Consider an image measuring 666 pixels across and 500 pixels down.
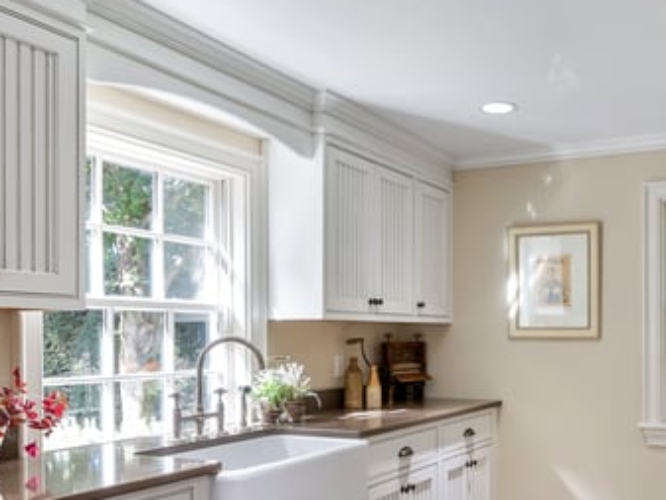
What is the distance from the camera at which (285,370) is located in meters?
3.28

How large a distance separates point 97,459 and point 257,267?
125cm

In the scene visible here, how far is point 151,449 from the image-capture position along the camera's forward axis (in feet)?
8.26

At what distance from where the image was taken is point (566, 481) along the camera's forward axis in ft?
12.1

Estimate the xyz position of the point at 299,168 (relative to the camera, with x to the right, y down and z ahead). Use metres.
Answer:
(-0.12, -0.34, 3.37)

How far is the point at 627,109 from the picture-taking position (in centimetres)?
322

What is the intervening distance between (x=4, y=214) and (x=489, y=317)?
2.64 meters

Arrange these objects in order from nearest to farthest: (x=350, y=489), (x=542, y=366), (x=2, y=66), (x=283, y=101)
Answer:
(x=2, y=66) < (x=350, y=489) < (x=283, y=101) < (x=542, y=366)

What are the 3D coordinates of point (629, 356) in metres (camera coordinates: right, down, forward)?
(1.55, 0.55, 3.58)

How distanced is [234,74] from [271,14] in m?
0.46

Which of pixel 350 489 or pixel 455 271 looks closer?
pixel 350 489

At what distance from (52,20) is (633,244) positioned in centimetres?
274

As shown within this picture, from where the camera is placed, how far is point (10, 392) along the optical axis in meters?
2.23

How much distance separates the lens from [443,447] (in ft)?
11.3

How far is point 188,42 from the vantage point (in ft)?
8.99

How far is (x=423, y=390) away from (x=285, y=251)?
4.36 ft

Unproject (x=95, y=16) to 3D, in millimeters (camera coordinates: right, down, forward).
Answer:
(-677, -680, 2495)

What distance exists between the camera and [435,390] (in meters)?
4.20

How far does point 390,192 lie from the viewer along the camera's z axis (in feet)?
12.3

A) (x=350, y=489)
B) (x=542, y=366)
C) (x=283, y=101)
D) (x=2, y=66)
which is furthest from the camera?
(x=542, y=366)

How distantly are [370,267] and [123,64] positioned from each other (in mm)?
1443

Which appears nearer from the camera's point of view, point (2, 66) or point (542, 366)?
point (2, 66)

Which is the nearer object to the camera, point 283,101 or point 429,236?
point 283,101
